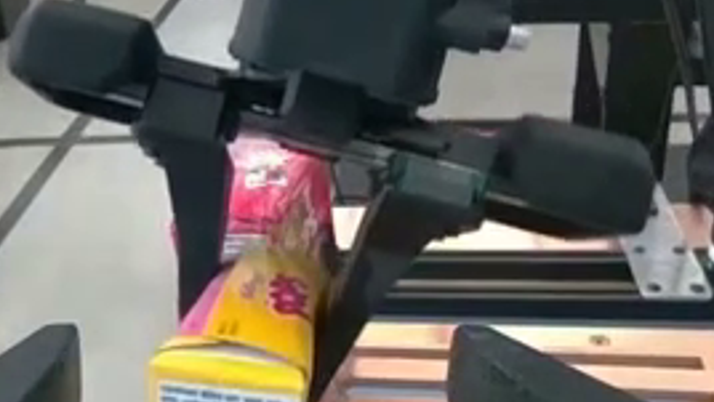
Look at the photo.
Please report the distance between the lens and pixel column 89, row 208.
268.5 centimetres.

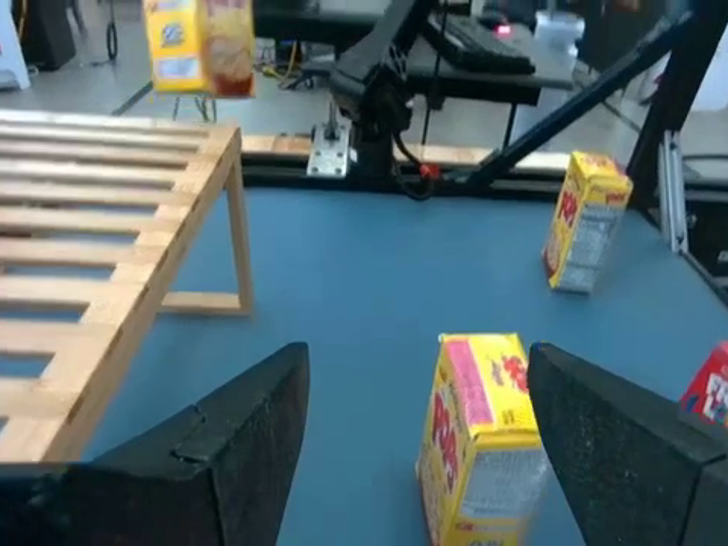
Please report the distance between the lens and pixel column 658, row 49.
55.2 centimetres.

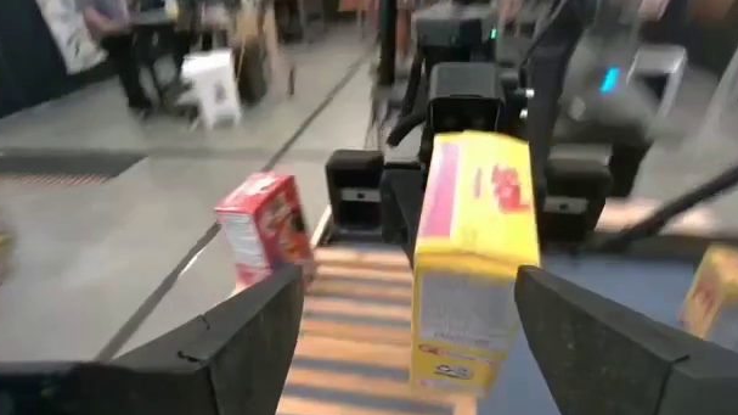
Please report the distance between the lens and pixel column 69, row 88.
482.0 centimetres.

